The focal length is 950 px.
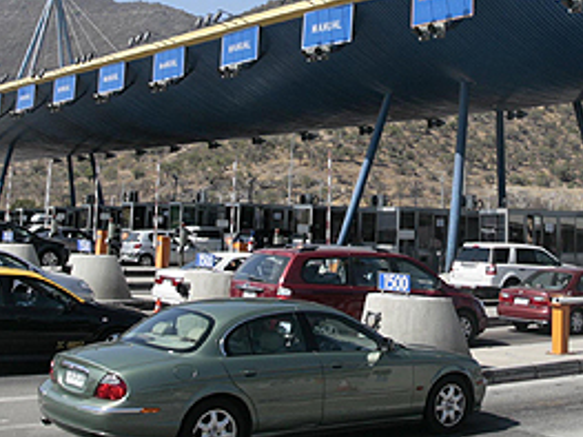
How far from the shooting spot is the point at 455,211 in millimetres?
30428

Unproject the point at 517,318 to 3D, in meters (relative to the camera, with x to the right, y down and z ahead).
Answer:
(4.53, 2.03, 18.87)

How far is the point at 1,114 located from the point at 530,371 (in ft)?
140

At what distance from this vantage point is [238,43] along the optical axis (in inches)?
1263

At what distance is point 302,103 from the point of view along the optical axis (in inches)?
1589

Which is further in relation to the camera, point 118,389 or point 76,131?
point 76,131

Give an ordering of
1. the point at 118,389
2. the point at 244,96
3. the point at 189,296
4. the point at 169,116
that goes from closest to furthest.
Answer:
the point at 118,389, the point at 189,296, the point at 244,96, the point at 169,116

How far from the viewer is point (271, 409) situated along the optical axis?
8324 millimetres

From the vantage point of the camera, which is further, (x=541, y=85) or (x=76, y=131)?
(x=76, y=131)

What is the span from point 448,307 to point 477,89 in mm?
22647

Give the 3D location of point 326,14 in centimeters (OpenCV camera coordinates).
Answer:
(103, -608, 2813)

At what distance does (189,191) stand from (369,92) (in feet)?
145

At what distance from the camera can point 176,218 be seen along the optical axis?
141 feet

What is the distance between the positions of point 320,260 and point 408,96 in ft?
73.9

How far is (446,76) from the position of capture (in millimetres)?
32094

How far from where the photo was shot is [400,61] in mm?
31145

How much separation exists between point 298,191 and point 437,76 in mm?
43036

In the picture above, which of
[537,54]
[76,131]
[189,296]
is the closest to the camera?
[189,296]

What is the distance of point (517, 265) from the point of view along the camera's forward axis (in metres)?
23.9

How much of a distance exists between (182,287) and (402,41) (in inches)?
582

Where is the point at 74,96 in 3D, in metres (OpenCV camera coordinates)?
(-9.41, -5.40, 43.27)

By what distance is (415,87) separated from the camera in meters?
34.7

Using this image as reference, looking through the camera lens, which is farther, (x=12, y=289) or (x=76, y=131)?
(x=76, y=131)
